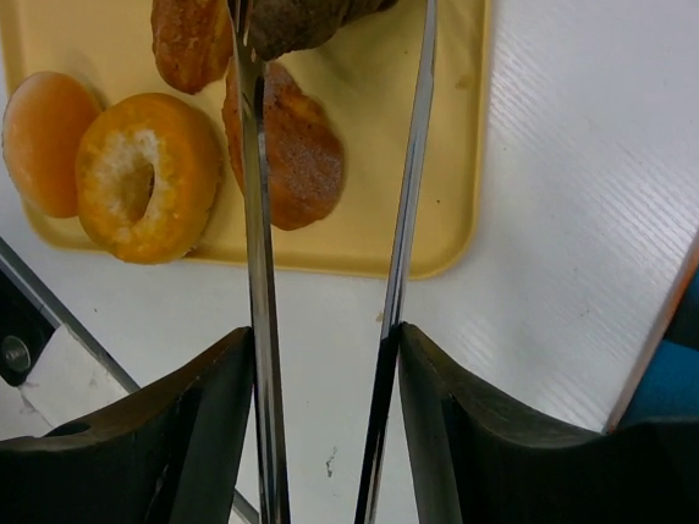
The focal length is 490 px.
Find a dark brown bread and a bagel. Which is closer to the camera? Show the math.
Dark brown bread: pixel (301, 11), depth ~ 19.0 cm
Bagel: pixel (149, 155), depth ~ 26.1 cm
Depths: 19.0 < 26.1
Answer: dark brown bread
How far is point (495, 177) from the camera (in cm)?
23.4
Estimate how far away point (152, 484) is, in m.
0.069
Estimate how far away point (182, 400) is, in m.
0.088
